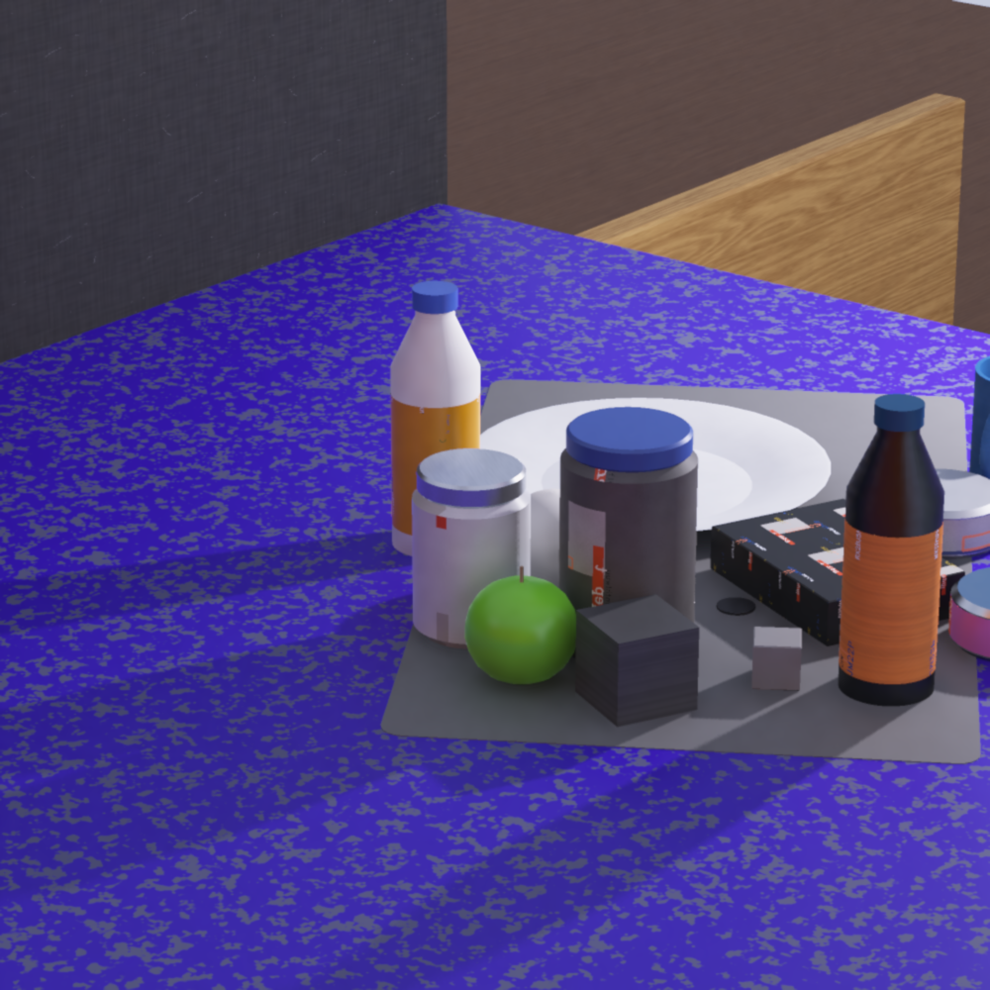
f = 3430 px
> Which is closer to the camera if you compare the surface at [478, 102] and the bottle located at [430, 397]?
the bottle located at [430, 397]
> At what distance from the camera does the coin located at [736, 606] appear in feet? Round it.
7 feet
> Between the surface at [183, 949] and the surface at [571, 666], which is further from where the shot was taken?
the surface at [571, 666]
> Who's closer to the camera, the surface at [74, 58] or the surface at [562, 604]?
the surface at [562, 604]
